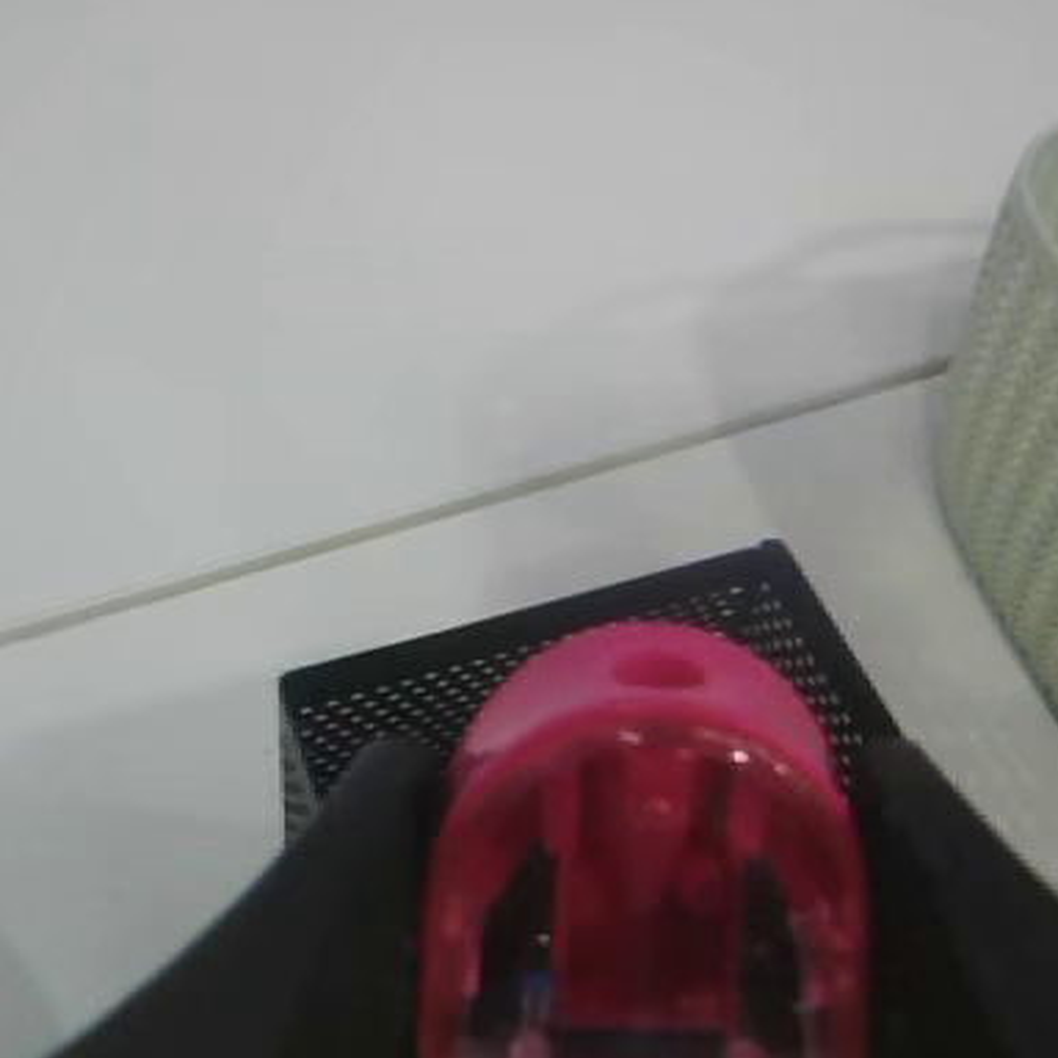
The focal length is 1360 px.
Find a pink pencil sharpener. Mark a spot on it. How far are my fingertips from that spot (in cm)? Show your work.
Where the fingertips would meet: at (645, 840), depth ≈ 12.0 cm
Pink pencil sharpener: at (645, 948), depth ≈ 10.6 cm
Forward = object depth − fingertip depth = 10.6 − 12.0 = -1.4 cm
Right of the fingertips ≈ 0.0 cm
Down from the fingertips ≈ 0.4 cm
Total distance = √(forward² + right² + down²) = √((-1.4)² + 0.0² + 0.4²) = 1.5 cm
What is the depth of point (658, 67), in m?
0.442
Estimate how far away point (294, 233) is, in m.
0.362
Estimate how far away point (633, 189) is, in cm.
40.0
